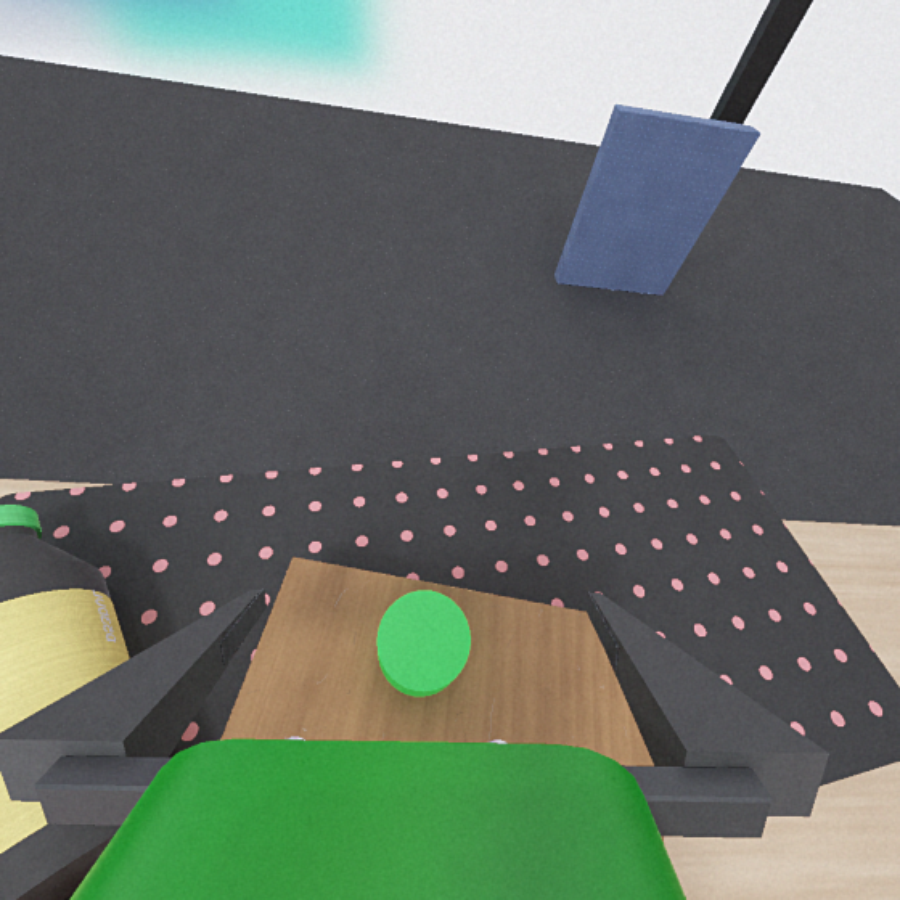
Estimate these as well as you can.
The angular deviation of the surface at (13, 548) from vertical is 46 degrees.
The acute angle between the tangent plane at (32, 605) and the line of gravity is 55 degrees.
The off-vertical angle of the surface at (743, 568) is 90 degrees.
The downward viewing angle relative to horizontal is 53 degrees.
